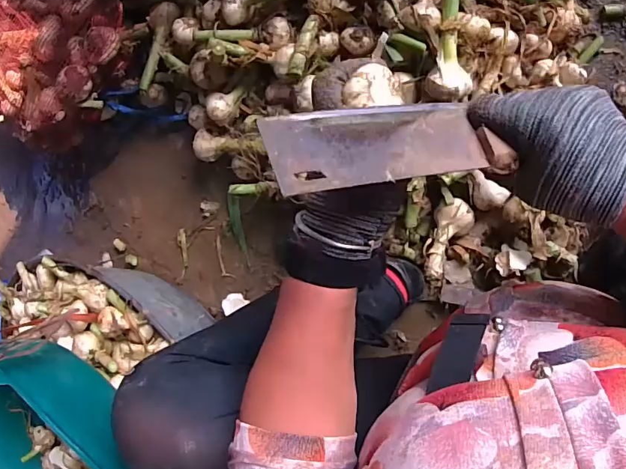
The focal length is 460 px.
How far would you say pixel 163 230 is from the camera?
84.2 centimetres

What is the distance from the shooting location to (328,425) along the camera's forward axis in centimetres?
31.7

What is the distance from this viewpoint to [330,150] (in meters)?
0.250

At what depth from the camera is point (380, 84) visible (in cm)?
28.7

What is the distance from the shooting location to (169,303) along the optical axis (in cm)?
74.2

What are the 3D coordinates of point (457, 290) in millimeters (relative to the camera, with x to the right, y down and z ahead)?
(214, 85, 663)

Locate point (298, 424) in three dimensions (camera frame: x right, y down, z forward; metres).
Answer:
(-0.014, 0.133, 0.306)

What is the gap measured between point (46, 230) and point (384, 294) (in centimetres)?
83.7

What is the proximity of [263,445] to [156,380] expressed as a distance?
5.87 inches

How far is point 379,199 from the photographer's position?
0.296 m

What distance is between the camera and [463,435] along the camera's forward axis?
0.208 m

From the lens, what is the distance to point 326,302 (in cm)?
31.6

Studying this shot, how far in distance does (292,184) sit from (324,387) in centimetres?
15.8

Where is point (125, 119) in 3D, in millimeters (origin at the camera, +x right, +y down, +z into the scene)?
(-357, -210, 797)

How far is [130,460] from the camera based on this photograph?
0.378 m
